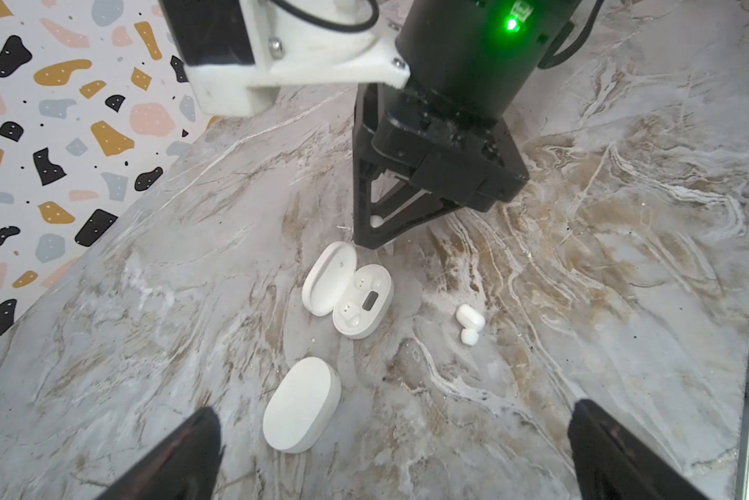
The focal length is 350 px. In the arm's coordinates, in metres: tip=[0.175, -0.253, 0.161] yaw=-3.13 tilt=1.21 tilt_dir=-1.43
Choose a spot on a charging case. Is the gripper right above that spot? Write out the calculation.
Charging case: pixel (349, 291)
Going straight down, the gripper lands at: (474, 498)
Error right in the picture ≈ -0.080 m
Error up in the picture ≈ 0.133 m
Picture right, in the arm's axes = (cos(yaw), sin(yaw)) = (cos(-3.13), sin(-3.13)) = (-1.000, -0.012)
Picture up, in the arm's axes = (-sin(yaw), cos(yaw)) = (0.012, -1.000)
Move = error right × picture right + error up × picture up = -0.080 × (-1.000, -0.012) + 0.133 × (0.012, -1.000) = (0.082, -0.132) m
New position = tip + move = (0.175, -0.253) + (0.082, -0.132) = (0.257, -0.385) m
Distance to move = √(0.082² + (-0.132)²) = 0.155 m
Lined up (within 0.02 m)? 0.155 ≥ 0.02, so no
